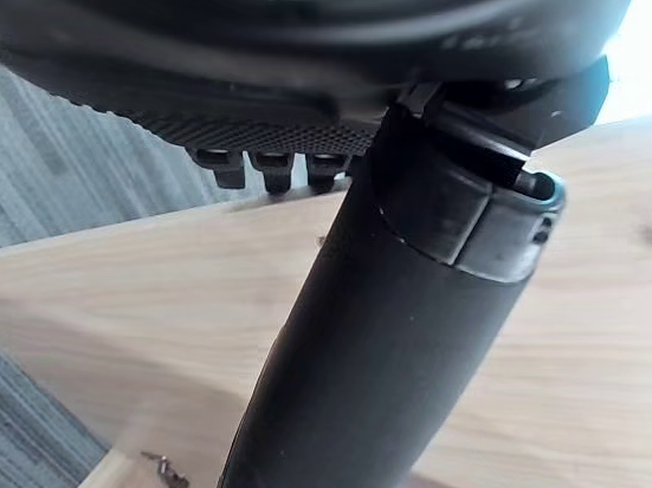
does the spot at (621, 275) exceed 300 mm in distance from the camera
no

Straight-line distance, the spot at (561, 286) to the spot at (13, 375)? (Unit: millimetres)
780

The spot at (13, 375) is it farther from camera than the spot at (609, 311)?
yes

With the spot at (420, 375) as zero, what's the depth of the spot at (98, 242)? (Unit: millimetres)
175

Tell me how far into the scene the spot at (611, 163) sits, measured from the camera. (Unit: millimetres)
135

